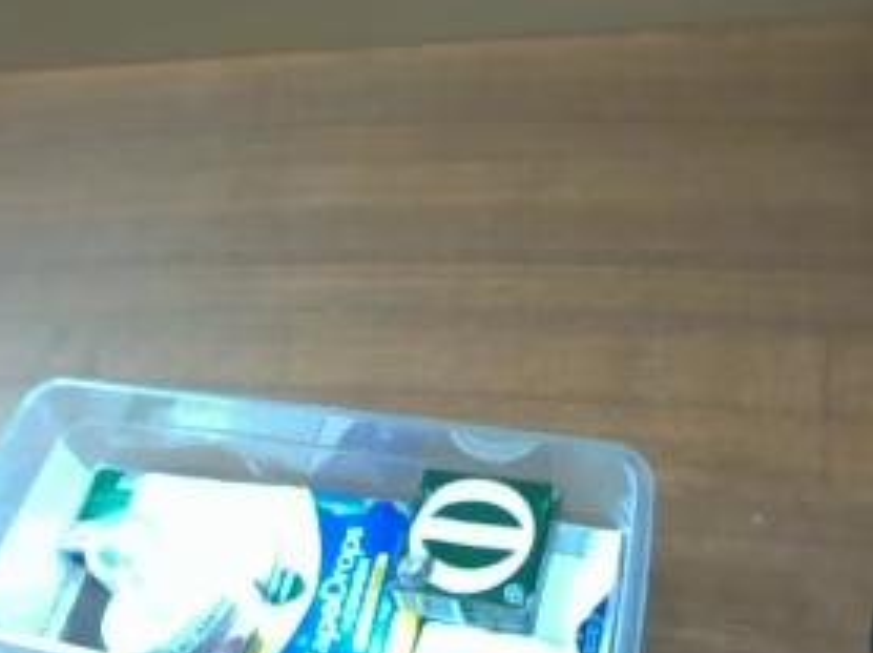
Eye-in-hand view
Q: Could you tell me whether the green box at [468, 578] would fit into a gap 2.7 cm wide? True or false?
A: False.
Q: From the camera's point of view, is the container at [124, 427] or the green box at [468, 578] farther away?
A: The container.
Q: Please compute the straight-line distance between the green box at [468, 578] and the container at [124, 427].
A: Around 20.7 cm.
